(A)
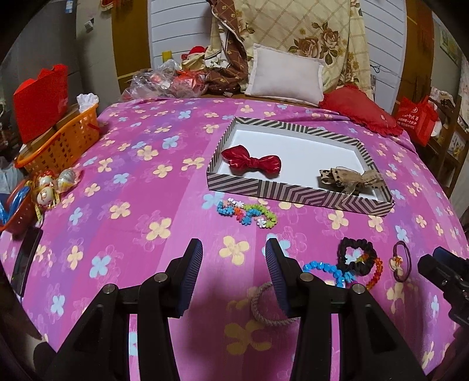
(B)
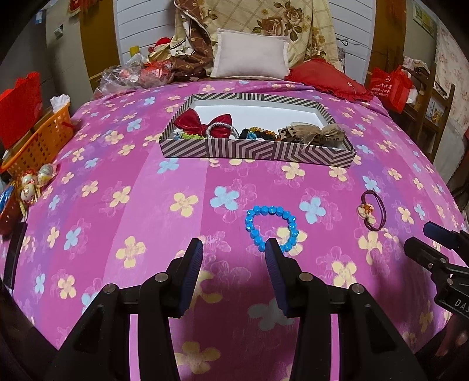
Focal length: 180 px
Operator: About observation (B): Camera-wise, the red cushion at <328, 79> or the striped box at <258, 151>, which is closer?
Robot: striped box
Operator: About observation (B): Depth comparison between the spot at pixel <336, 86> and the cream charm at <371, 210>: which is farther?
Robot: spot at pixel <336, 86>
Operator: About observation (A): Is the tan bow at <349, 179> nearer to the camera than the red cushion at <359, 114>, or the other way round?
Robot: tan bow
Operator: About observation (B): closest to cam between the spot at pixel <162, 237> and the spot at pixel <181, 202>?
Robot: spot at pixel <162, 237>
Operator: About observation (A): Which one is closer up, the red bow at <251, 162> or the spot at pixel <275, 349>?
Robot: spot at pixel <275, 349>
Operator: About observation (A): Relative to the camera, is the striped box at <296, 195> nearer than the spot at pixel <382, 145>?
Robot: yes
